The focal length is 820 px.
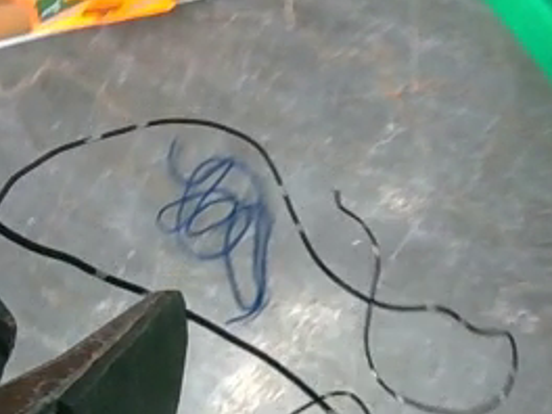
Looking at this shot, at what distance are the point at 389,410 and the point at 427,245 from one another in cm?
9.3

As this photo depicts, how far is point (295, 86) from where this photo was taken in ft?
1.62

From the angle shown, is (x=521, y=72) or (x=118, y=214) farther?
(x=118, y=214)

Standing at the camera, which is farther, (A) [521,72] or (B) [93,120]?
(B) [93,120]

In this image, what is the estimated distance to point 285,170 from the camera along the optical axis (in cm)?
48.8

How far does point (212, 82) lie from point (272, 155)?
6.4 centimetres

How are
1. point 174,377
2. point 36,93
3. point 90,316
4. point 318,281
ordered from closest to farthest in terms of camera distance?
point 174,377 < point 318,281 < point 90,316 < point 36,93

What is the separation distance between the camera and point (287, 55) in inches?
19.62

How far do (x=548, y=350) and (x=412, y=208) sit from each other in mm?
107

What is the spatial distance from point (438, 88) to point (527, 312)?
13.6 centimetres

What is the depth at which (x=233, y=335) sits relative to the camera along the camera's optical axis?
0.48 metres

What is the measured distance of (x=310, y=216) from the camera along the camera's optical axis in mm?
477

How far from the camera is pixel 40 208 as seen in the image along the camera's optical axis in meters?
0.55

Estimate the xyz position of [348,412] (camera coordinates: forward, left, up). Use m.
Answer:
(0.452, -0.041, -0.114)

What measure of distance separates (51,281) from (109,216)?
0.06 metres

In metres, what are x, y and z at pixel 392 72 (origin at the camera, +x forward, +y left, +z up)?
(0.472, -0.068, 0.078)

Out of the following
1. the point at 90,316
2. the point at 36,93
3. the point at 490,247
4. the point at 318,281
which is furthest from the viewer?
the point at 36,93

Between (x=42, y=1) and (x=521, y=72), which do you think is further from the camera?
(x=42, y=1)

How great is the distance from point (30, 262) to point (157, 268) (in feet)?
0.30

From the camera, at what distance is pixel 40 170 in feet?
1.81

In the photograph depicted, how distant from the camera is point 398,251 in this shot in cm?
45.4

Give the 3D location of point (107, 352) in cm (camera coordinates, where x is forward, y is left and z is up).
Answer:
(11.7, 2.3, -2.0)

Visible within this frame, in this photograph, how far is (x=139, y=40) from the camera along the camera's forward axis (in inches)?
21.22
